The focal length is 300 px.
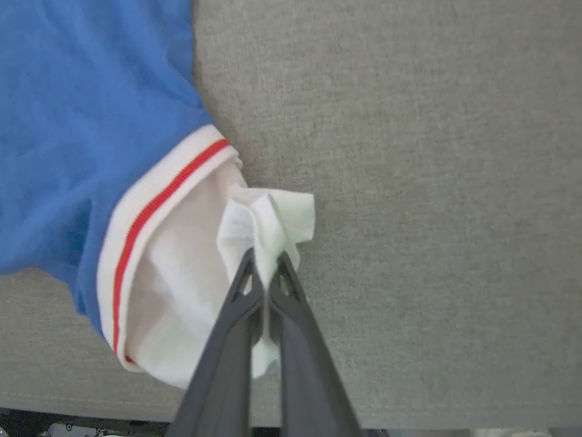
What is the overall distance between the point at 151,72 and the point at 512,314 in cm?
19.9

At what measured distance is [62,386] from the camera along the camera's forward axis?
0.147 meters

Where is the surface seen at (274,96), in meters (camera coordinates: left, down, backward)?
(0.008, -0.059, -0.143)

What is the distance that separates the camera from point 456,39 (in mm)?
140

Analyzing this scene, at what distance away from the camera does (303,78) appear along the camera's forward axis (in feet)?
0.469

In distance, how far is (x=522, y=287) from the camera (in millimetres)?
133

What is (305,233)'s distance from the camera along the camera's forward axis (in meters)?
0.120

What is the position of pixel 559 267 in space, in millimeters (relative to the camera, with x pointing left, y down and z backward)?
(-114, 21, -132)

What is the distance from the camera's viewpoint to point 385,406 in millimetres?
139

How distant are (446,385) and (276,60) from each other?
16.9 centimetres

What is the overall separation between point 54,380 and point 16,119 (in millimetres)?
143

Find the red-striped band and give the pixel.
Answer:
(153, 206)

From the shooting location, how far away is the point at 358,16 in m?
0.145

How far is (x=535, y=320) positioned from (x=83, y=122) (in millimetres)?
227

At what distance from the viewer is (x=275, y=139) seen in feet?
0.465
